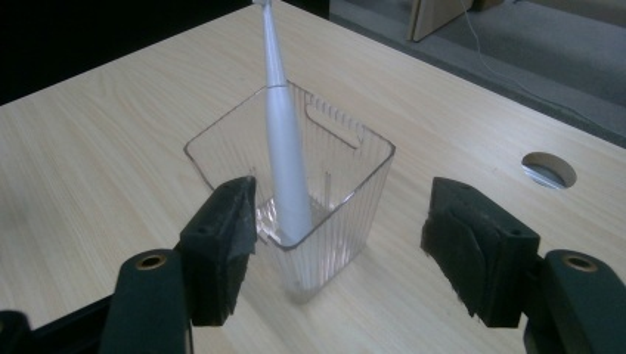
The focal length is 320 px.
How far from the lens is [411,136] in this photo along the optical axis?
362 mm

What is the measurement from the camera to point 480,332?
0.23 meters

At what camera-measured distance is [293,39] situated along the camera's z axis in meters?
0.51

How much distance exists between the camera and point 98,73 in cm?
46.7

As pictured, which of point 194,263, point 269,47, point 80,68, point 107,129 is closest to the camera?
point 194,263

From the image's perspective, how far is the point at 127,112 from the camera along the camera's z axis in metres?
0.41

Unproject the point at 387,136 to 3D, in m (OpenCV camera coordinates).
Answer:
(0.085, -0.046, 0.363)

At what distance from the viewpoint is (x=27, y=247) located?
0.29 m

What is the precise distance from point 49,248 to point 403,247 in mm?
316

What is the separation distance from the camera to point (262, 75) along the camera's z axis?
0.45 meters

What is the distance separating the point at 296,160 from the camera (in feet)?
0.75

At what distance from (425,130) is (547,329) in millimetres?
328

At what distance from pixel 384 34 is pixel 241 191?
1.96 meters

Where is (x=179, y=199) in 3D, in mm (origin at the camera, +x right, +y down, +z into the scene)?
(-131, 23, 316)

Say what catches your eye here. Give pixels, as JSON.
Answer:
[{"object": "cup", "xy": [347, 192]}]

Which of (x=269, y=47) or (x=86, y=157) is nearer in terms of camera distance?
(x=269, y=47)

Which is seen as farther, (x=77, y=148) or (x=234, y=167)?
(x=77, y=148)

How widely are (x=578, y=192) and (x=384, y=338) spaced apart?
24.1 cm
